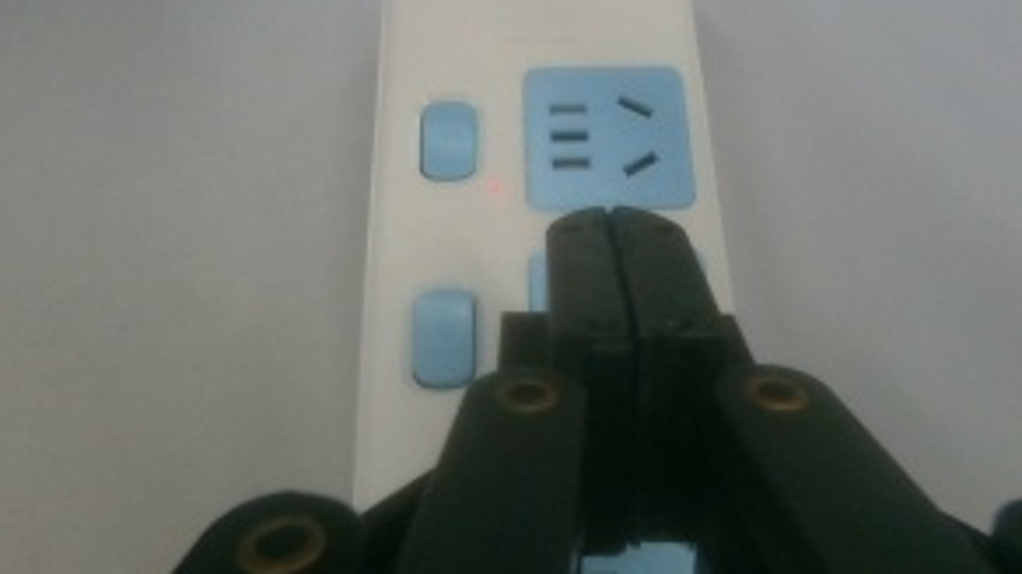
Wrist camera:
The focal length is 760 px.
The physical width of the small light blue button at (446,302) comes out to 11mm.
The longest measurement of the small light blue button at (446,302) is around 18mm.
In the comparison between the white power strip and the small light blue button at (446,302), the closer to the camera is the small light blue button.
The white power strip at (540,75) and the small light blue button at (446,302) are 55mm apart.
